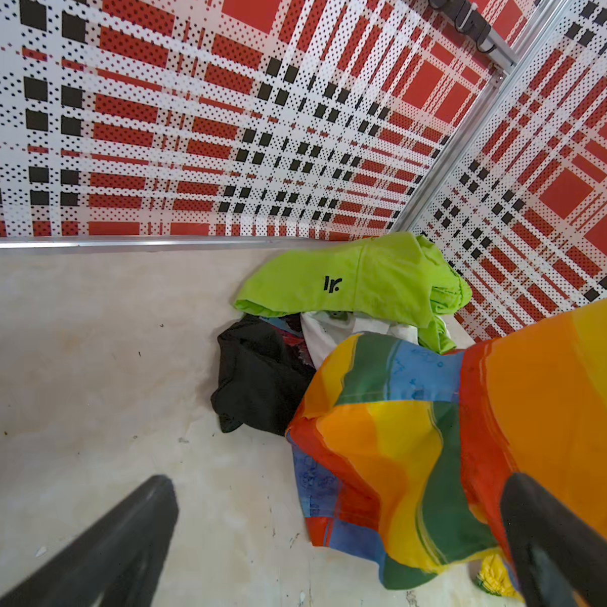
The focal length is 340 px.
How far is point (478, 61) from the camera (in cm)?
67.1
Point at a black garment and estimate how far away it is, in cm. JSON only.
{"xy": [265, 376], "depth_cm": 40.6}
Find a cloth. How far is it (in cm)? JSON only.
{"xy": [390, 276], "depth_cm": 50.8}
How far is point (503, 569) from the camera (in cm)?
42.2
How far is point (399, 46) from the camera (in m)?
0.559
